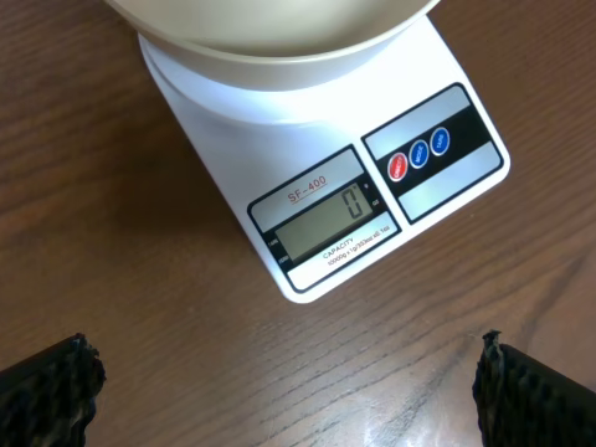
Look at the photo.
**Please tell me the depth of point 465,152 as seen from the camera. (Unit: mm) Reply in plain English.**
Point 465,152 sits 226 mm from the camera.

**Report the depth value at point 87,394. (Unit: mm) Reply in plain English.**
The distance between the lens and point 87,394 is 96 mm.

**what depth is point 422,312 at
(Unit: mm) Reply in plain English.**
The distance from the camera to point 422,312 is 232 mm.

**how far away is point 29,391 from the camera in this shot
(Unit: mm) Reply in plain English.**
Seen from the camera, point 29,391 lies at a depth of 73 mm.

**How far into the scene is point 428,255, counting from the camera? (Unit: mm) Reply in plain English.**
The distance from the camera to point 428,255 is 237 mm.

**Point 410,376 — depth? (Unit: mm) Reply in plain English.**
Point 410,376 is at a depth of 228 mm.

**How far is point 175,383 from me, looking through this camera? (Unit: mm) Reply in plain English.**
The picture puts point 175,383 at a depth of 219 mm.

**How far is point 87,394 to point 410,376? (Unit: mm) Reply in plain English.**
The estimated distance from point 410,376 to point 87,394 is 180 mm.

